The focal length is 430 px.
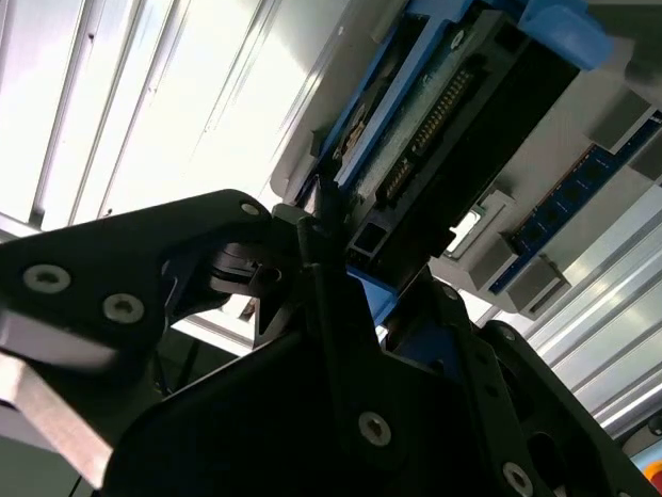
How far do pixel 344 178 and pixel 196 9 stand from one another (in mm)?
148

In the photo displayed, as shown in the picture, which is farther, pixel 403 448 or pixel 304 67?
pixel 304 67

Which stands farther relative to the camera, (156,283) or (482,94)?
(482,94)

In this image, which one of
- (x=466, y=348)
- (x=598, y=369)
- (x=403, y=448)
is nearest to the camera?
(x=403, y=448)

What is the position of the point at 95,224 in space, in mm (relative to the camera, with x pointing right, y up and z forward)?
(-43, 4, 77)

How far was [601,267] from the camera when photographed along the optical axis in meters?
0.302

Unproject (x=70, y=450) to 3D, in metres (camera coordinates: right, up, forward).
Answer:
(-0.039, -0.030, 0.063)

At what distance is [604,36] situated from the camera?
89mm

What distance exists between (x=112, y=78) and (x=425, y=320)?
0.230 m

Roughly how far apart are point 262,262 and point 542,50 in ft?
0.269

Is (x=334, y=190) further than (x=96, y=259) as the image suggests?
Yes

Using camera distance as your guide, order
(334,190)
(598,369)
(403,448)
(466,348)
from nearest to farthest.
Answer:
1. (403,448)
2. (466,348)
3. (334,190)
4. (598,369)

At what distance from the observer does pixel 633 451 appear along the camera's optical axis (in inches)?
14.45

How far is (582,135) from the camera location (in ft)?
0.801

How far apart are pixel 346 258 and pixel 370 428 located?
2.34 inches

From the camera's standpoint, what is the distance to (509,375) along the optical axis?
0.354 feet

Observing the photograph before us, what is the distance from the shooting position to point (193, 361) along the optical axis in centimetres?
141.7

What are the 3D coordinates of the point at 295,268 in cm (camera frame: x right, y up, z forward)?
(-0.9, -0.5, 11.0)

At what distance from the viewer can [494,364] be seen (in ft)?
0.308

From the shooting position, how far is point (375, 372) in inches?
2.95

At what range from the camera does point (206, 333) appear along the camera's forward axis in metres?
0.338

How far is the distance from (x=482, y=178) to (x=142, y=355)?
8.7cm

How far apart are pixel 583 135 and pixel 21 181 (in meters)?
0.353
